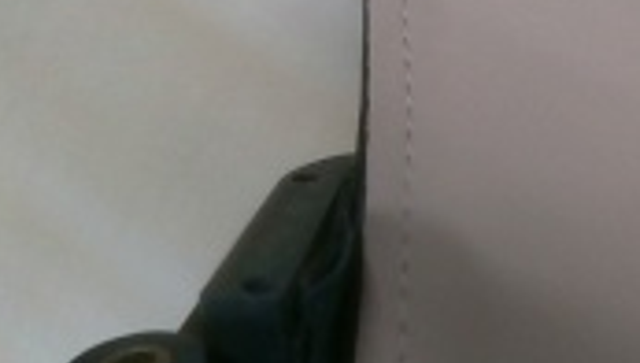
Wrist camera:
the sandal at (575,46) z distance from camera (cm):
9
the point at (578,235) z-depth (cm):
8
farther from lens, the point at (460,227) or the point at (290,83):
point at (290,83)
the point at (604,268) camera distance (cm):
8
the point at (408,38) depth (from camera) (cm):
9
the point at (401,31) observed depth (cm):
9
the sandal at (575,46) → the point at (530,127) length (cm):
1
real distance the point at (604,268) to the point at (401,31) (cm):
4
